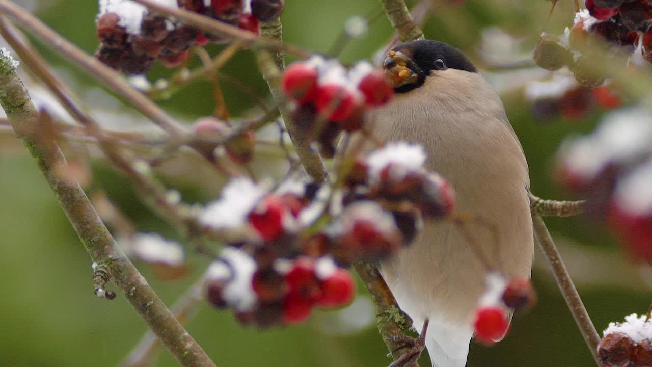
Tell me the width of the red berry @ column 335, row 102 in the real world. Roughly 1.1 centimetres
